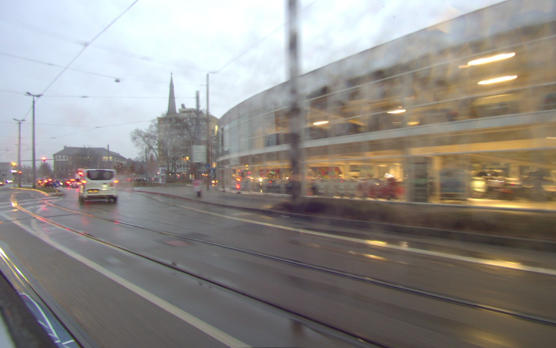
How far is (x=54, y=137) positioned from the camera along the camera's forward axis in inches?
1222

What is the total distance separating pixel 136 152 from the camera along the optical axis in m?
79.0

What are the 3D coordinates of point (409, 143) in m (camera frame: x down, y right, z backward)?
(-1.20, 5.67, -12.08)

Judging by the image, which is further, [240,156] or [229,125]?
[229,125]

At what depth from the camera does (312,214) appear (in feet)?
32.3

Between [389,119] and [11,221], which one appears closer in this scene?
[11,221]

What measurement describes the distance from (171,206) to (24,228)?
6.39 meters

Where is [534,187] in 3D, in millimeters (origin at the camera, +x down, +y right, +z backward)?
(469, 8498, -9419)

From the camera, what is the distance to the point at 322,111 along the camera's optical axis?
20233 millimetres

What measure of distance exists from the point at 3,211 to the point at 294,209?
13.5m

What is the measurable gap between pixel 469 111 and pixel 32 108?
56527 millimetres

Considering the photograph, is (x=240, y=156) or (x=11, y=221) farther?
(x=240, y=156)

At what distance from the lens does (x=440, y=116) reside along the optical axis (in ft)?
39.9

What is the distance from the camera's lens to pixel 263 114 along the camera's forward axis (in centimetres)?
2251

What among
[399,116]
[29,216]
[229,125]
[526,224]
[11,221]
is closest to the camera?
[526,224]

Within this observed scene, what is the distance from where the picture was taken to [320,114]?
928 inches

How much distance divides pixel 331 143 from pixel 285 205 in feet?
20.5

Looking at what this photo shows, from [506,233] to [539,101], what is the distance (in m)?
6.39

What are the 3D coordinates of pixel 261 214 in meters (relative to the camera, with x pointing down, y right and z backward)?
(1.55, -0.46, -11.02)

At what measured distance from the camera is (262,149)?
20287 mm

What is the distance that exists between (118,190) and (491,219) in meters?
17.6

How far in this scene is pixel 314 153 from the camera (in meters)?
17.7

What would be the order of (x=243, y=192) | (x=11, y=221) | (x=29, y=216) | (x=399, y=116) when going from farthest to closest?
(x=243, y=192) → (x=399, y=116) → (x=29, y=216) → (x=11, y=221)
